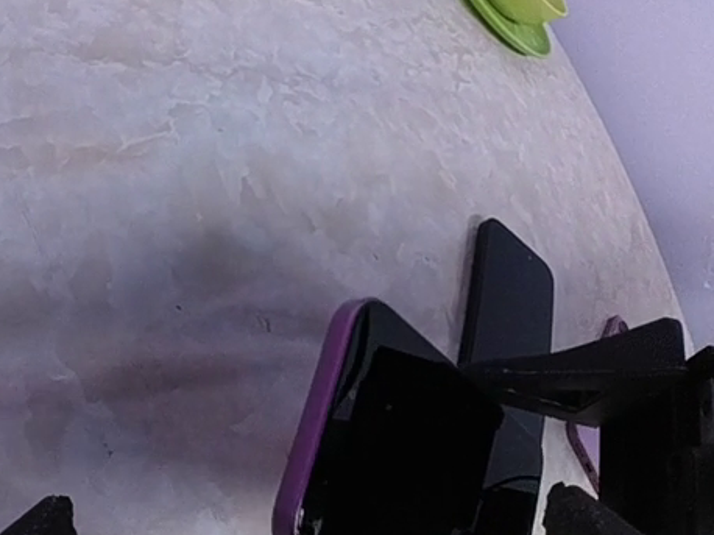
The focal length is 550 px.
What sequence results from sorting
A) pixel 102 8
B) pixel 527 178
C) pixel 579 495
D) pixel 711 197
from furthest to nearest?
pixel 711 197
pixel 527 178
pixel 102 8
pixel 579 495

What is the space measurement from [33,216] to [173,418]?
0.084 meters

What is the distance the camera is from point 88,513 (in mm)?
142

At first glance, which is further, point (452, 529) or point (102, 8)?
point (102, 8)

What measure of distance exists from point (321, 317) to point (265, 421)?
5.3 cm

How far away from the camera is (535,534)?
27.1cm

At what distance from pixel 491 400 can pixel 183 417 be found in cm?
10.6

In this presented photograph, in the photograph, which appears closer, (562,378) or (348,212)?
(562,378)

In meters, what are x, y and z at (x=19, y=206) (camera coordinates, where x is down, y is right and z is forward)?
(-0.020, -0.113, 0.161)

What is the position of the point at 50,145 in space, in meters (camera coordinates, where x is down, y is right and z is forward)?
(-0.044, -0.110, 0.175)

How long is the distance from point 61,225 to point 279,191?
99 millimetres

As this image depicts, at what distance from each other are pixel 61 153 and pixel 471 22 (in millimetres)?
400

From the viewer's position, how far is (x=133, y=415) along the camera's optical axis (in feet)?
0.536

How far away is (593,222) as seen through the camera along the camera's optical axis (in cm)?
46.7

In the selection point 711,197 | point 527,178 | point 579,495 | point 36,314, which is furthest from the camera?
point 711,197

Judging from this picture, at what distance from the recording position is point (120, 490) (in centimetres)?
15.2

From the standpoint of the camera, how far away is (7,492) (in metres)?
0.128

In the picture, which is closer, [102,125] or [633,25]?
[102,125]

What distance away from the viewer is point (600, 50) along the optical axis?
26.32 inches

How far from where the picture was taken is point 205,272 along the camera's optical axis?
0.201 metres

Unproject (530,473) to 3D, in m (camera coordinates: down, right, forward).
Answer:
(0.079, 0.068, 0.197)

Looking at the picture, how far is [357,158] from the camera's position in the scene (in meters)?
0.283

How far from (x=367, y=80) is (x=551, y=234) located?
183 mm
